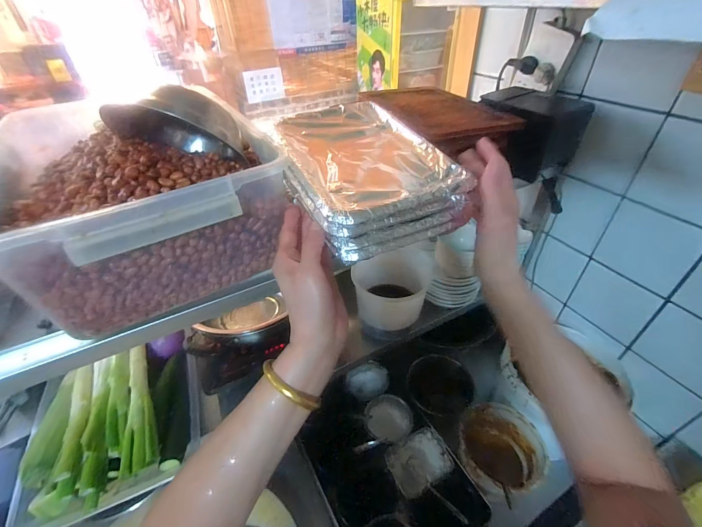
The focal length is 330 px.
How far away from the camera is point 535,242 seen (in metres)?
0.799

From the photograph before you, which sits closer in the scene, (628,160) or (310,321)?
(310,321)

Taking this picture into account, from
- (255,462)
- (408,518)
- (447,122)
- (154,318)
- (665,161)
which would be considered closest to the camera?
(255,462)

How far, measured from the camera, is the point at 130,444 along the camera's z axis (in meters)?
0.490

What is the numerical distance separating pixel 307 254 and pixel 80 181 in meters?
0.231

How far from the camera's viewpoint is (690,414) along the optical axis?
26.44 inches

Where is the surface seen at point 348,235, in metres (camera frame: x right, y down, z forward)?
(-0.002, -0.027, 0.320)

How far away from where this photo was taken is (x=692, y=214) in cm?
56.7

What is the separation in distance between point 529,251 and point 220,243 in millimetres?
736

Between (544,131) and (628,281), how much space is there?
0.396 m

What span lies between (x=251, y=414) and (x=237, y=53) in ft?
8.729

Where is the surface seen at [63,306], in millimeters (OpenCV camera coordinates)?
(-271, 40, 311)

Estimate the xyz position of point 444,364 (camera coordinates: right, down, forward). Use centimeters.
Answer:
(25.0, 26.9, 88.5)

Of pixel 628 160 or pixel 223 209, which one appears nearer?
pixel 223 209

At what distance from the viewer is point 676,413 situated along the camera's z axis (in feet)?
2.276

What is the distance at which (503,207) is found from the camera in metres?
0.339

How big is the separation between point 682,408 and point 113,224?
40.30 inches

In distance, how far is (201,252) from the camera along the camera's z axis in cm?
35.0

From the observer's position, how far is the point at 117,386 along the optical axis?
546mm

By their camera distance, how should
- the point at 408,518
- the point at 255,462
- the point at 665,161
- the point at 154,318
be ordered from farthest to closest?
the point at 408,518 > the point at 665,161 > the point at 154,318 > the point at 255,462

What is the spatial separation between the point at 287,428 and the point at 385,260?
48.0 centimetres

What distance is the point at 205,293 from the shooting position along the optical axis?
1.283ft

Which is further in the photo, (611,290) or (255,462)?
(611,290)
